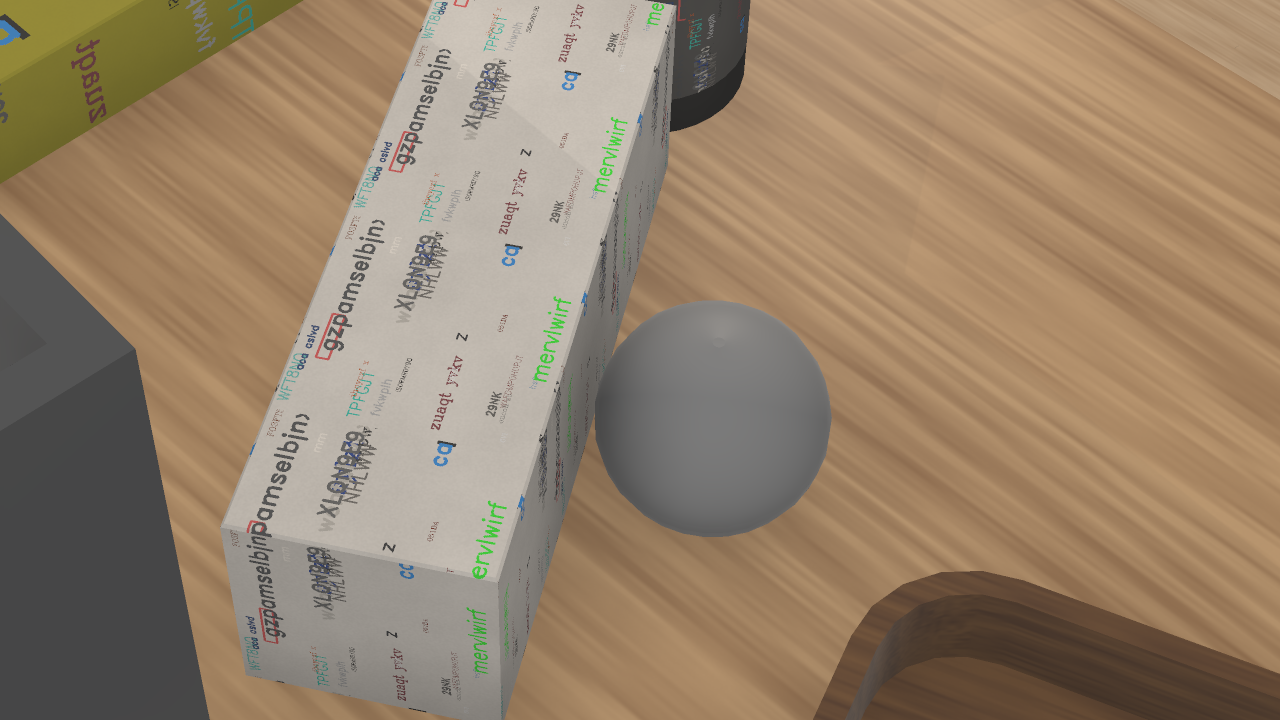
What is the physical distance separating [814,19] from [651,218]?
112 millimetres

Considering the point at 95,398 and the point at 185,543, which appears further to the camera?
the point at 185,543

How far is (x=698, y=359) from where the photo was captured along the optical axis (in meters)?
0.673

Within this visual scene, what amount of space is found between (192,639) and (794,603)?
0.210 meters

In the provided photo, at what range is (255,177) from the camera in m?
0.801

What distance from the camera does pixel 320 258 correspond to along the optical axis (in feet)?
2.558

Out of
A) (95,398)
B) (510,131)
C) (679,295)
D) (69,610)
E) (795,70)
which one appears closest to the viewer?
(95,398)

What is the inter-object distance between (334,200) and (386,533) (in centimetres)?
19.6

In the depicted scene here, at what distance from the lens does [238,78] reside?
829 mm

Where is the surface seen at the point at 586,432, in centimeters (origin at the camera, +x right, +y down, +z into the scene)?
(-1.6, 2.1, 73.2)

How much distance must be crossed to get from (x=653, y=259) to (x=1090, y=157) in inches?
5.97

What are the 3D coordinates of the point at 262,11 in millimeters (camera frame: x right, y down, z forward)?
(-127, -118, 841)

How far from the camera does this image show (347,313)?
0.673 metres

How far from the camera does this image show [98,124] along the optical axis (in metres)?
0.814

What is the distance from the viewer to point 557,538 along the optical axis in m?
0.713

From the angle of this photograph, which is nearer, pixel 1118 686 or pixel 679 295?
pixel 1118 686

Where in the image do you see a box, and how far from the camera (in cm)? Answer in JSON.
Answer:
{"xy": [454, 358], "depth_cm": 66.4}

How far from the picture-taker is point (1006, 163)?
2.673 feet
